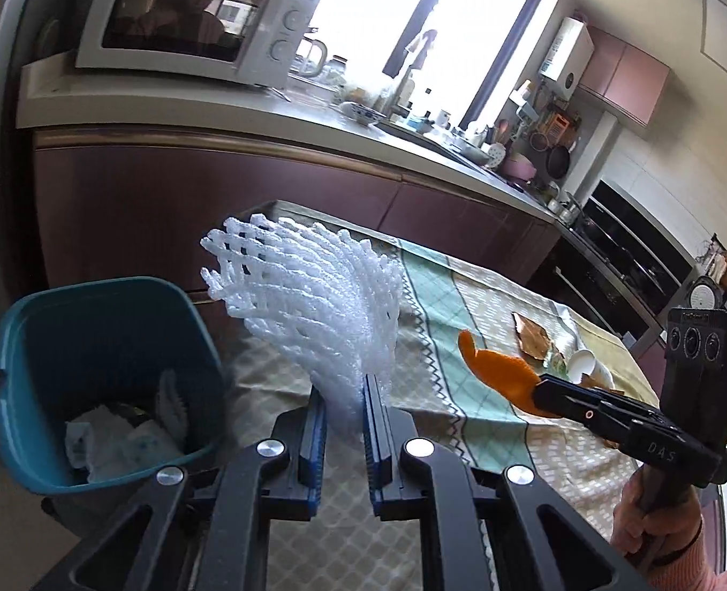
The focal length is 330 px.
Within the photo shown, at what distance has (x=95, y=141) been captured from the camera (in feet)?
0.951

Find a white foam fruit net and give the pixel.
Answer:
[317, 320]

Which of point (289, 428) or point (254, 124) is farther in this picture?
point (254, 124)

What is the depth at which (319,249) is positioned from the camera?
139 mm

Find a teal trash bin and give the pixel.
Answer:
(44, 325)

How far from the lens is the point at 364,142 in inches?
22.79

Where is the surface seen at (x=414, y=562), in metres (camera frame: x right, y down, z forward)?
(0.032, 0.150, 0.139)

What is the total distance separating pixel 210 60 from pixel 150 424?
603mm

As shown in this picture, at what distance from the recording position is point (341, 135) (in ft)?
1.772

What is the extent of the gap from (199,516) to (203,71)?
26.25 inches

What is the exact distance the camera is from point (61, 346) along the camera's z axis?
0.712 ft

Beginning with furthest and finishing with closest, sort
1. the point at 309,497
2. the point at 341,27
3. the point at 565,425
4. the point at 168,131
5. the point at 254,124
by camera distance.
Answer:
1. the point at 341,27
2. the point at 254,124
3. the point at 168,131
4. the point at 565,425
5. the point at 309,497

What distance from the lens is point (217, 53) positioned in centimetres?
44.5

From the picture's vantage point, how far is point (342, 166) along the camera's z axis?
59.2 centimetres

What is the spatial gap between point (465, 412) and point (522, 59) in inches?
79.75

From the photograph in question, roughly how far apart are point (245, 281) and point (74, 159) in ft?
1.373

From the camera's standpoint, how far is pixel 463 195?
913 millimetres

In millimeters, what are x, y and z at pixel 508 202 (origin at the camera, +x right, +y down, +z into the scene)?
(546, -348, 1114)

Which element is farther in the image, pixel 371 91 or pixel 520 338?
pixel 371 91
